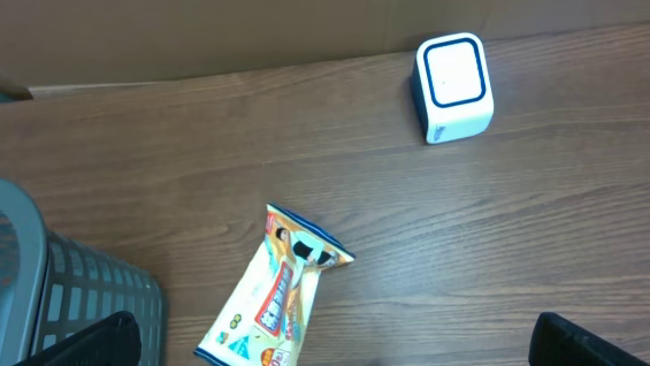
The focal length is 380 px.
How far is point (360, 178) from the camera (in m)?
0.544
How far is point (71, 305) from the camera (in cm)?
30.2
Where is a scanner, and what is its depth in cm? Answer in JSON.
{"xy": [455, 88], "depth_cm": 49.4}
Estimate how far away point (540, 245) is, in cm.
49.6
